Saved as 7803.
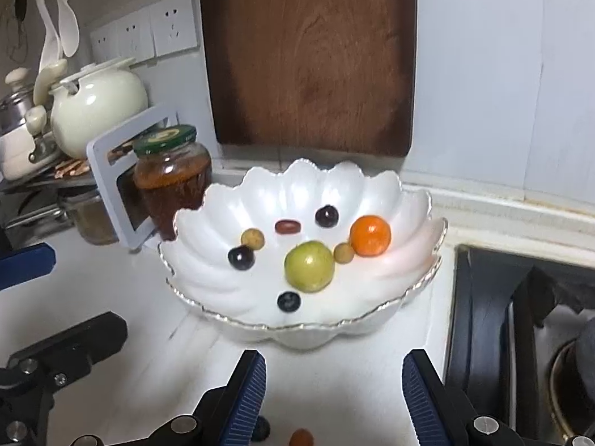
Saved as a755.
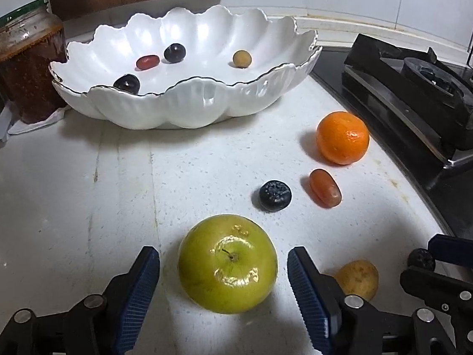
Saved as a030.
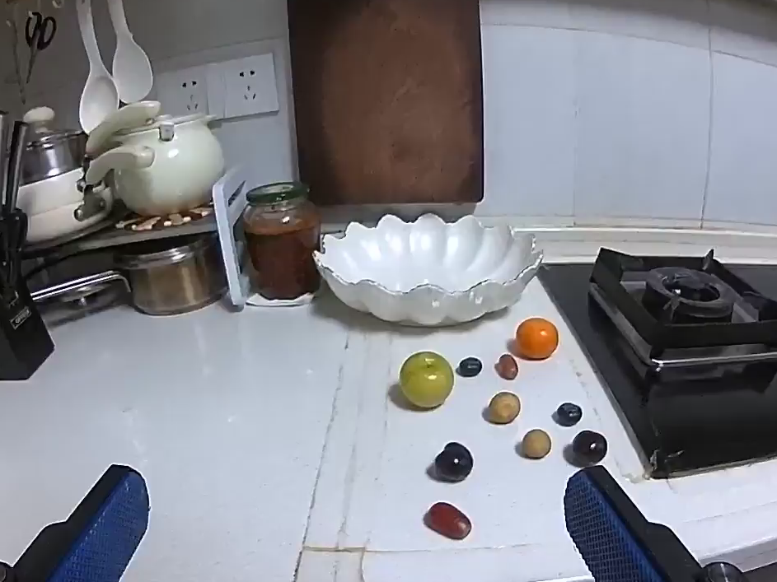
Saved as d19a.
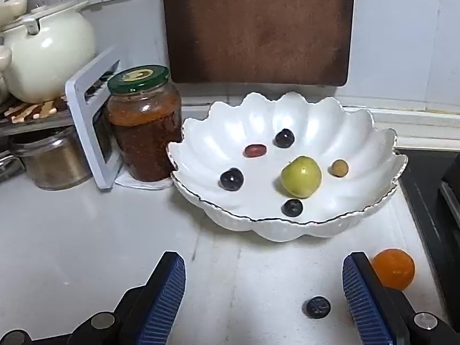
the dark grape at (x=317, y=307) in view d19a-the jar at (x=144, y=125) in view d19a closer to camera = The dark grape.
